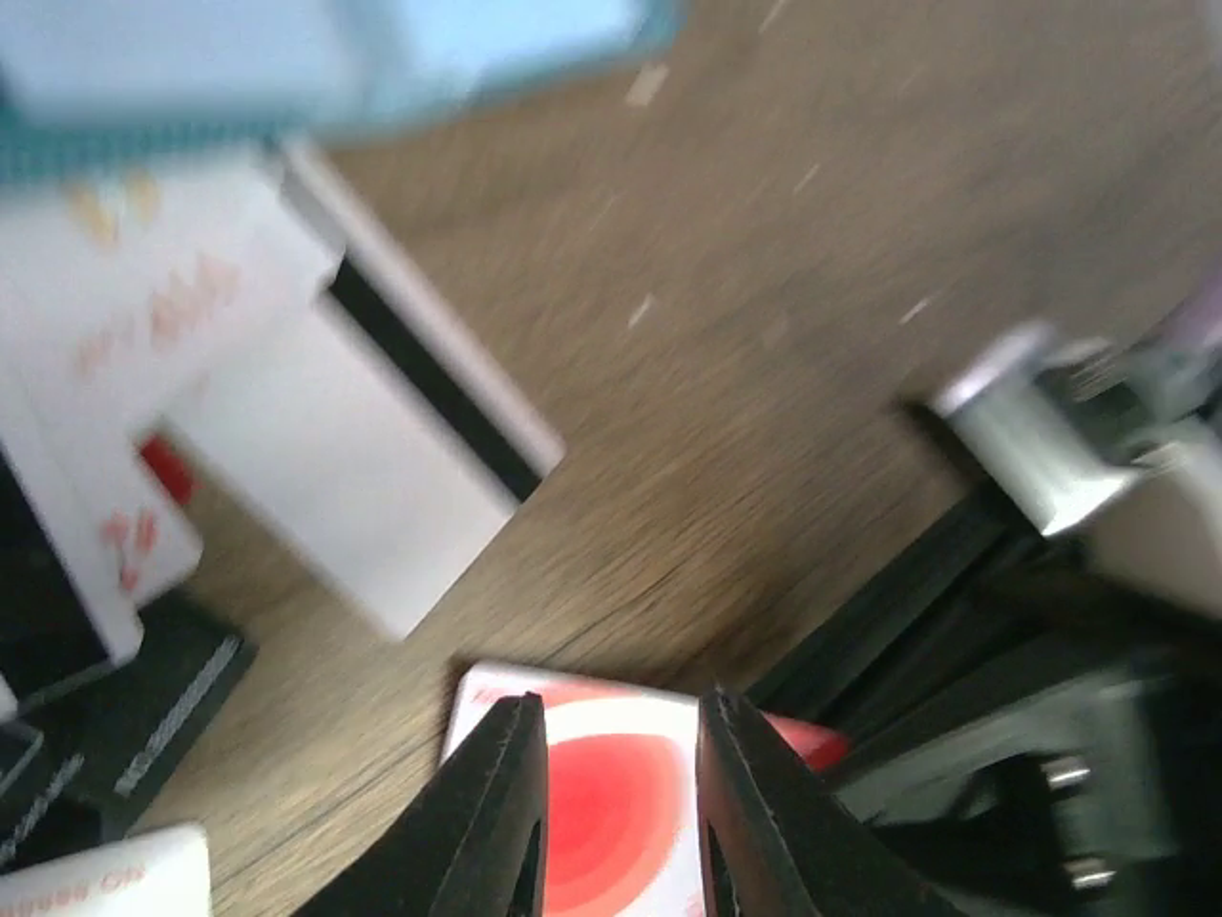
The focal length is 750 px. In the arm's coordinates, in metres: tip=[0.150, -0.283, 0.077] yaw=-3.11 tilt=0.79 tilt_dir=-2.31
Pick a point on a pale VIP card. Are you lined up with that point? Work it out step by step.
Pale VIP card: pixel (149, 874)
Spot straight below the gripper: (426, 666)
Offset right in the image ≈ -0.047 m
Offset up in the image ≈ -0.030 m
Image right, in the arm's axes = (cos(yaw), sin(yaw)) = (cos(-3.11), sin(-3.11)) = (-1.000, -0.032)
Image up, in the arm's axes = (-sin(yaw), cos(yaw)) = (0.032, -1.000)
Move = offset right × image right + offset up × image up = -0.047 × (-1.000, -0.032) + (-0.030) × (0.032, -1.000) = (0.046, 0.032) m
Target = tip + move = (0.150, -0.283) + (0.046, 0.032) = (0.196, -0.251) m
Distance to move = √(0.046² + 0.032²) = 0.056 m
Lined up (within 0.02 m)? 0.056 ≥ 0.02, so no
